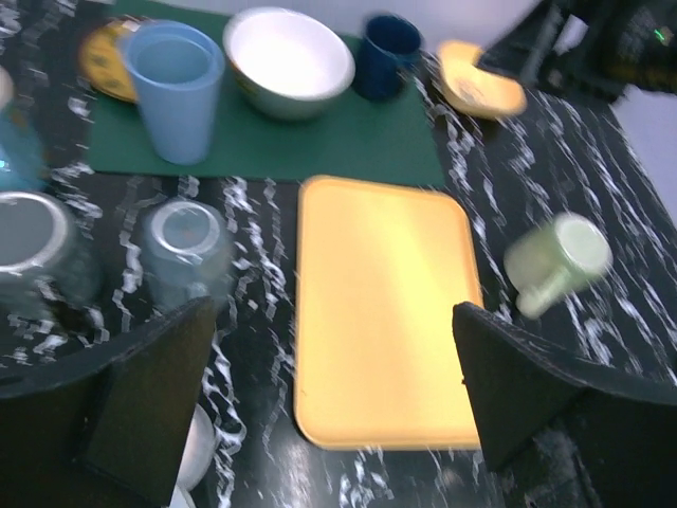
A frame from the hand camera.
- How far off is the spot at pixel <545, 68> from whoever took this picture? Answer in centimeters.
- 30.8 cm.
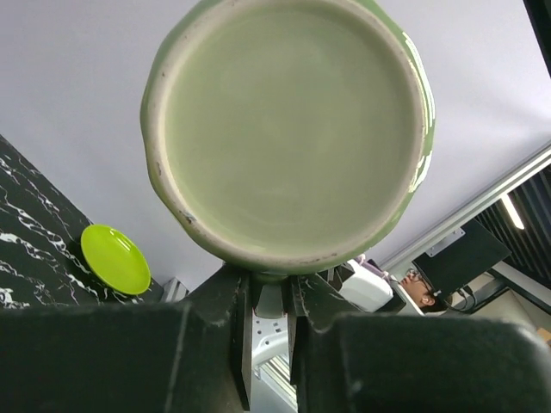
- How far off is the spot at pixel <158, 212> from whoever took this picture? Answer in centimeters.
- 71.3 cm.
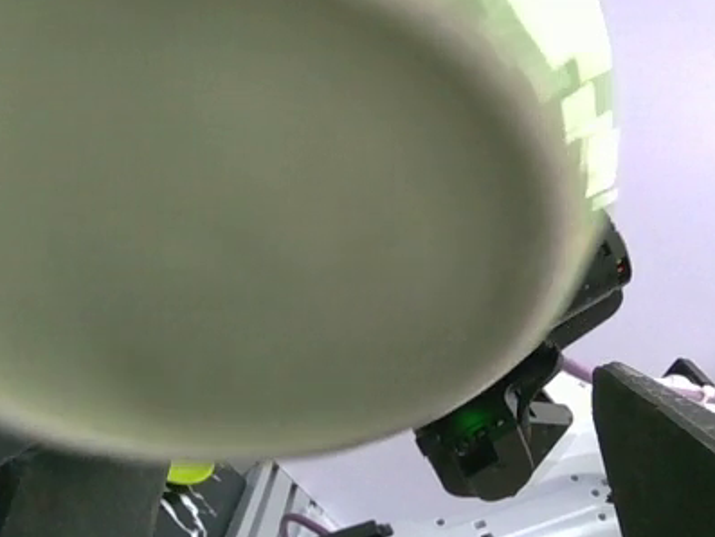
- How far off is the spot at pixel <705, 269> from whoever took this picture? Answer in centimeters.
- 71.0 cm.
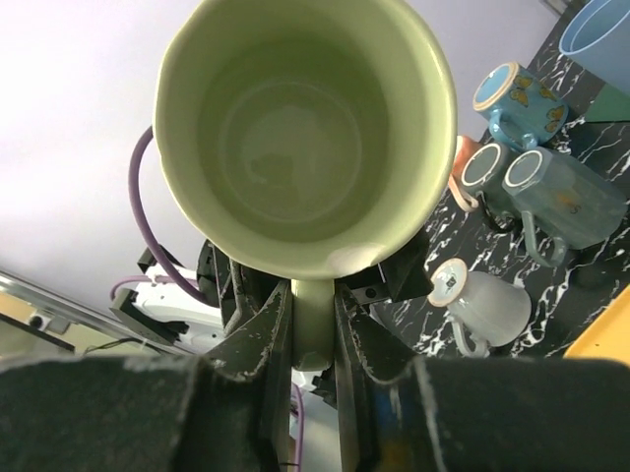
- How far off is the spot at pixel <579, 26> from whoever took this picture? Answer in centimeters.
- 44.3 cm.
